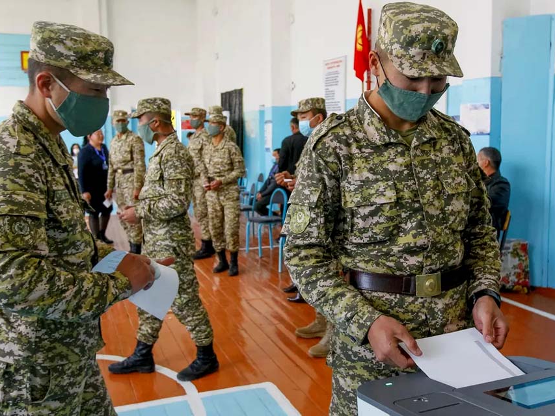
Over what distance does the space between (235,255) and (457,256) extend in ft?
13.9

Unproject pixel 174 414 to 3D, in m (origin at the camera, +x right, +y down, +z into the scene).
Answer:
(-0.53, 1.06, 2.69)

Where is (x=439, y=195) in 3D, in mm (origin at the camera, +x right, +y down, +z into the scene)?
(434, -32, 1411)

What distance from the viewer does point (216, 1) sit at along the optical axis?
36.1ft

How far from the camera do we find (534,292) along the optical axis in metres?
4.49

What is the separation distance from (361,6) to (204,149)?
2.35 metres

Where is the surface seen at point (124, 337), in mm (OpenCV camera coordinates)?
(-1111, 943, 3808)

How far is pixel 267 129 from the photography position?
8.75 m

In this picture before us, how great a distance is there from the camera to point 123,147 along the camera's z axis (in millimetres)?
6162

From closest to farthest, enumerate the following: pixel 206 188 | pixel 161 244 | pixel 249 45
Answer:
pixel 161 244 < pixel 206 188 < pixel 249 45

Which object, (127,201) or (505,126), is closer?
(505,126)

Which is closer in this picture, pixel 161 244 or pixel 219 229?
pixel 161 244

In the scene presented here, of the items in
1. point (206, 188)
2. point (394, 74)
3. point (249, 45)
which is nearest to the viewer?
point (394, 74)

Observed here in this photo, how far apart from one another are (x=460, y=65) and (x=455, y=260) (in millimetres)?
3662

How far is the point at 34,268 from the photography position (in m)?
1.22

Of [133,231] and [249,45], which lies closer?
[133,231]

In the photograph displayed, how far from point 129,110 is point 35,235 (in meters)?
10.8

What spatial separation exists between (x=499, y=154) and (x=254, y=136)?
5.87 m

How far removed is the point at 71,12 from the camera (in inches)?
431

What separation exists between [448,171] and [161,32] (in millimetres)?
11567

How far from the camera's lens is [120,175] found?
625 centimetres

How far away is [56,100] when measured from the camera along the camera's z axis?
4.70 ft

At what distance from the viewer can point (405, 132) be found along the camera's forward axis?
57.6 inches
